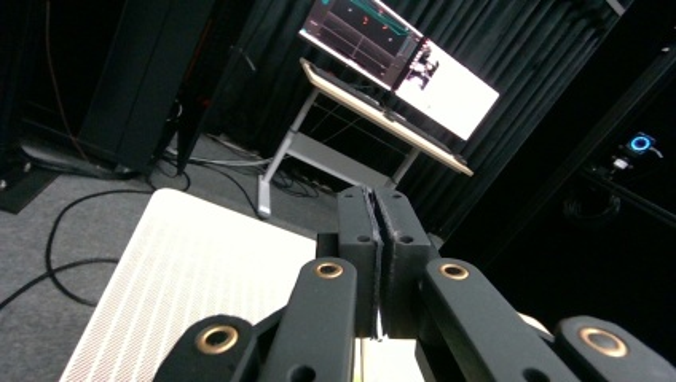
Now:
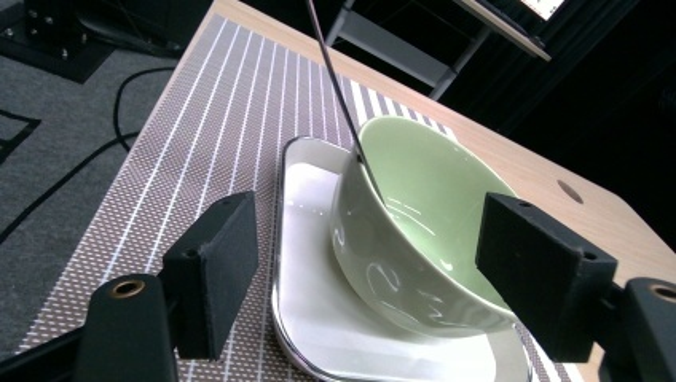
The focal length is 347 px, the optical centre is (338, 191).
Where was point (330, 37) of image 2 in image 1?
[278, 156]
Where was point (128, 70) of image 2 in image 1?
[71, 196]
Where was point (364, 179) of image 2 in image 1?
out of view
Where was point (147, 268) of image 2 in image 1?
out of view
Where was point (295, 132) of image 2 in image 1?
hidden
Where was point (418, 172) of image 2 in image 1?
out of view
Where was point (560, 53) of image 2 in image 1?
[481, 166]
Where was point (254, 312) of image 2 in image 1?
out of view
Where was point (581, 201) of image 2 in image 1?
hidden
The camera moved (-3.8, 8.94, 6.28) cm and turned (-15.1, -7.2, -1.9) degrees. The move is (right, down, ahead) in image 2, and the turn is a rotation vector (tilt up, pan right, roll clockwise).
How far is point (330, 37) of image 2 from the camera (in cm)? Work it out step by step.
Same point in image 1: (278, 156)
Lens distortion: small
Corrected for the turn = (278, 156) rotated by (15.1, 7.2, 1.9) degrees = (323, 58)
Shift in y = 58 − 37 = 21 px
Pixels from centre = 58 − 191 = -133 px
Depth = (focal length × move down − pixels from centre × move ahead) ÷ shift = (347 × 8.94 − (-133) × 6.28) ÷ 21 = (3102.18 − (-835.24)) ÷ 21 = 3937.42 ÷ 21 = 187.5 cm
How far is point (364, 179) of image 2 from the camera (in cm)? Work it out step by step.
Same point in image 1: out of view, so can't triangulate
Depth ≈ 13.7 cm
